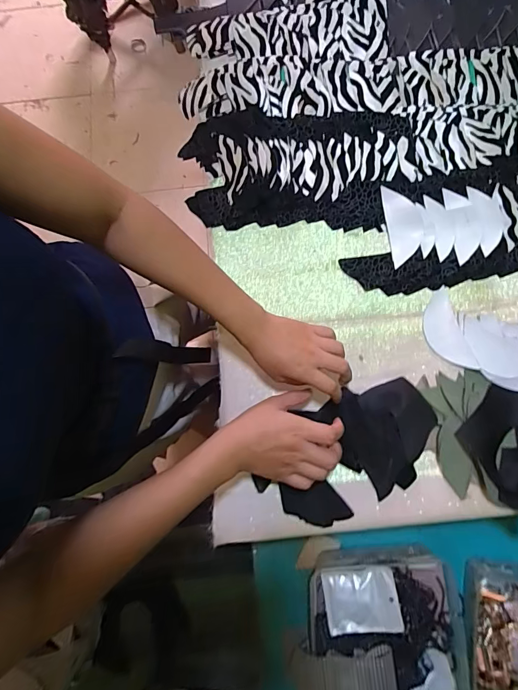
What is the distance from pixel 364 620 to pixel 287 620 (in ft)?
0.41

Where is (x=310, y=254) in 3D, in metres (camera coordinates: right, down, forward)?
(0.075, -0.133, 0.514)

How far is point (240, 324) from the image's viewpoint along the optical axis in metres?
0.43

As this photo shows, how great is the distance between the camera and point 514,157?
446mm

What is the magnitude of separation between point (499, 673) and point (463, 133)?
713 millimetres

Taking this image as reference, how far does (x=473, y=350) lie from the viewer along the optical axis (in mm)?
475

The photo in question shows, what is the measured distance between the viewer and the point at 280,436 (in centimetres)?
43.6

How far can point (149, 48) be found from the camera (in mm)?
1335

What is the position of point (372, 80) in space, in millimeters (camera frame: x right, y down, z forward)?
(168, -389, 467)

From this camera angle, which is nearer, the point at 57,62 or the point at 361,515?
the point at 361,515

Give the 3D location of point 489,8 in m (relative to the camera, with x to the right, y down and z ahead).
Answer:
(0.344, -0.500, 0.431)

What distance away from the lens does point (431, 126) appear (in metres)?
0.46

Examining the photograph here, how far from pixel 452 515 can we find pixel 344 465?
140mm

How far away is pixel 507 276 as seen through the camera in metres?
0.47

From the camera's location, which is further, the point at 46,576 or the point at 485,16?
the point at 485,16

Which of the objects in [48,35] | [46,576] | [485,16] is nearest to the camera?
[46,576]

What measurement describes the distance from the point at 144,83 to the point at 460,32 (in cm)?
130.3

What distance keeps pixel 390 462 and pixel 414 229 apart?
0.983 ft

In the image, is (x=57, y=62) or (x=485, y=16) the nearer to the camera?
(x=485, y=16)

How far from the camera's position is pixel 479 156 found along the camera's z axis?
454mm

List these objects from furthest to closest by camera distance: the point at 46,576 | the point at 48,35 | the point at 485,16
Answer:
the point at 48,35, the point at 485,16, the point at 46,576

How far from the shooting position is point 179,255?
37.2 centimetres

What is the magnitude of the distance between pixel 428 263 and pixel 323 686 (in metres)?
0.59
